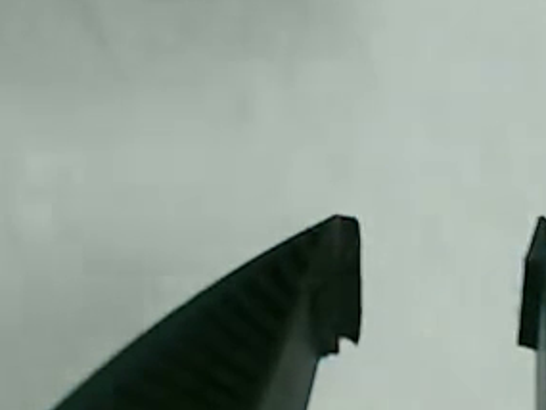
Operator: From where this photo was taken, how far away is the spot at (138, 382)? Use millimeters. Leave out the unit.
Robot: 101
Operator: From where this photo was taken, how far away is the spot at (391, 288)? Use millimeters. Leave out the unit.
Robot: 192
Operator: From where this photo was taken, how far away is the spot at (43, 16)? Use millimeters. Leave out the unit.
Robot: 180
